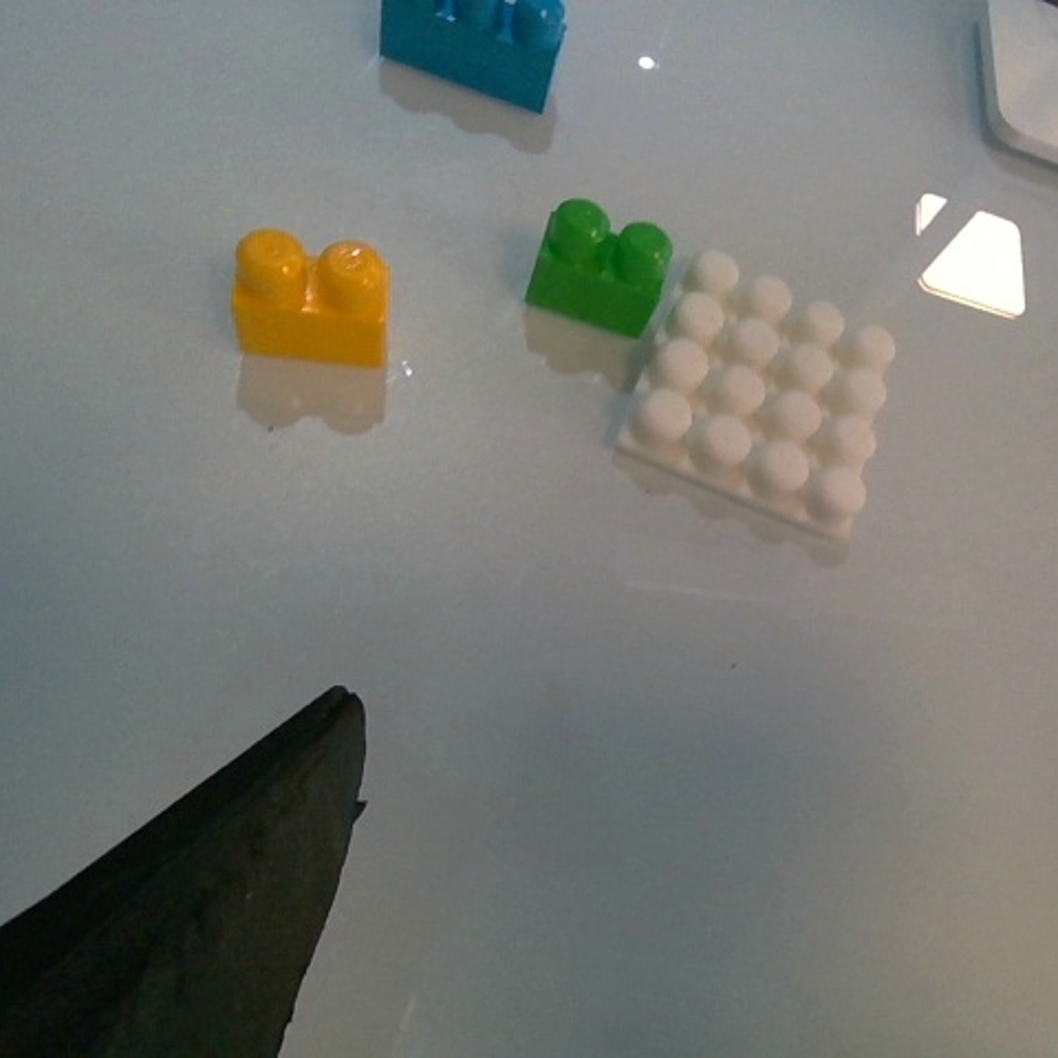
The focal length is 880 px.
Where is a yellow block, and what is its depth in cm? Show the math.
Location: (300, 307)
Endpoints: (234, 288), (387, 307)
Size in pixels = √((387 - 234)² + (307 - 288)²) = 154 px
True size ≈ 6.1 cm
Distance from the camera = focal length · true size / size in pixels = 880 · 6.1 / 154 = 34.9 cm
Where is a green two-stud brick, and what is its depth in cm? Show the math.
Location: (600, 276)
Endpoints: (540, 246), (662, 286)
Size in pixels = √((662 - 540)² + (286 - 246)²) = 128 px
True size ≈ 6.0 cm
Distance from the camera = focal length · true size / size in pixels = 880 · 6.0 / 128 = 41.2 cm
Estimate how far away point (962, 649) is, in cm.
44.3
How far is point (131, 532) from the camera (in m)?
0.349
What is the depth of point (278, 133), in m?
0.448
